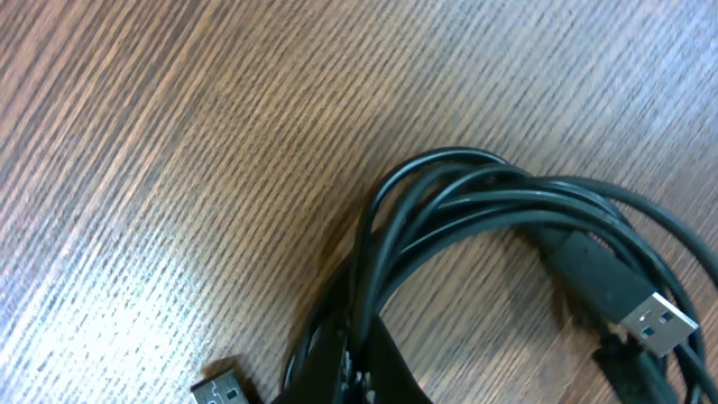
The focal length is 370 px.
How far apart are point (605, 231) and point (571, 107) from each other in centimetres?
4.0

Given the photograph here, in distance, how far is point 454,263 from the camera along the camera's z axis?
0.114 metres

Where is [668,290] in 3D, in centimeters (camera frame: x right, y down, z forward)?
(9.4, 2.7, 11.0)

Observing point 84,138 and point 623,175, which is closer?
point 84,138

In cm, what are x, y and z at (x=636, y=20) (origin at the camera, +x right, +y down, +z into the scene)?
(8.8, -5.8, 11.5)

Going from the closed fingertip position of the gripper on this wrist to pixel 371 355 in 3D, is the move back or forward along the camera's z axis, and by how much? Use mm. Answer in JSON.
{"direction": "back", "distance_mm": 25}

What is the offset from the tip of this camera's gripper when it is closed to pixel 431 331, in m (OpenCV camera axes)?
(0.024, 0.007, 0.021)

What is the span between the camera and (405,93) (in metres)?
0.105

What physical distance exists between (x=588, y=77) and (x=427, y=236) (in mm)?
74

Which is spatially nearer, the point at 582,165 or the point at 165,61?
the point at 165,61

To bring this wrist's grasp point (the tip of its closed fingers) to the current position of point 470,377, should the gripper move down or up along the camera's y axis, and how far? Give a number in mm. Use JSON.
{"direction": "down", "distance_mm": 25}

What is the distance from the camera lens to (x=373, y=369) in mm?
65

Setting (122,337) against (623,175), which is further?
(623,175)

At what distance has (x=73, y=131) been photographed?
0.091 metres

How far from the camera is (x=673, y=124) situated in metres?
0.122

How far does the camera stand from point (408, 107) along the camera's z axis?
105 millimetres

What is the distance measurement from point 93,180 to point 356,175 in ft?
0.226

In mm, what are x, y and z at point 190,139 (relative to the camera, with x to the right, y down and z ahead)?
(-45, -17, 96)

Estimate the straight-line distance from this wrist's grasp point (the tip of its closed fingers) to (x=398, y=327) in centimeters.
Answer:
2.3

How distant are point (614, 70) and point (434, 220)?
7.9cm

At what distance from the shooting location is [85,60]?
0.089 metres

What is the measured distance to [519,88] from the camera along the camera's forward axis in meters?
0.111

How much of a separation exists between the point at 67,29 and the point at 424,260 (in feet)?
0.351

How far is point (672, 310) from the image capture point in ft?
0.322

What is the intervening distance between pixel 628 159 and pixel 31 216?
177 mm
